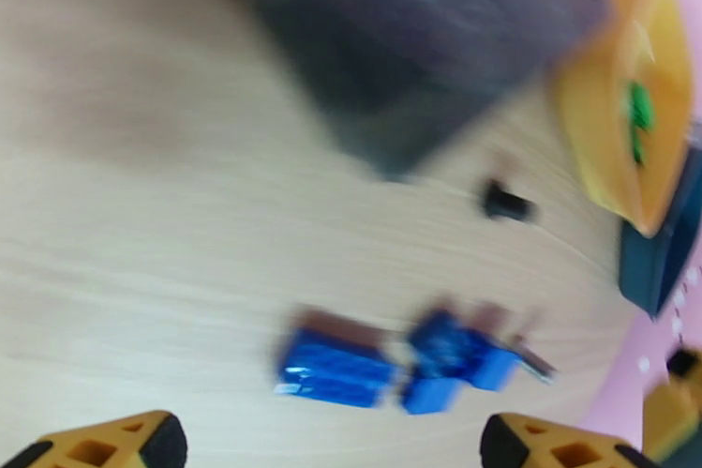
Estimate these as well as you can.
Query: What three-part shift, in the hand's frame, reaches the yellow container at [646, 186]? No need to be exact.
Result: That's 282 millimetres right, 12 millimetres up and 193 millimetres forward.
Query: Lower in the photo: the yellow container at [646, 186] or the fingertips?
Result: In the photo, the fingertips appear lower than the yellow container at [646, 186].
